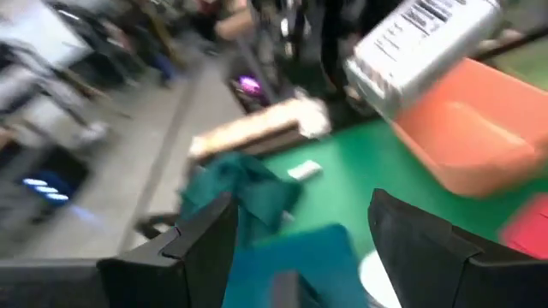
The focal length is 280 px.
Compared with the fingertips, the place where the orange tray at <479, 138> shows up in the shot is higher.
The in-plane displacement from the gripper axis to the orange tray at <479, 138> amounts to 29 cm to the right and 6 cm down.
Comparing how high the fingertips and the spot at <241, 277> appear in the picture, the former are higher.
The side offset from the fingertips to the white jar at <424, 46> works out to 7 cm to the right.
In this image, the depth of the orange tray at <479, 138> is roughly 40 cm.
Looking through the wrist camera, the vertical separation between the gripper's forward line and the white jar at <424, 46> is 6 cm up.
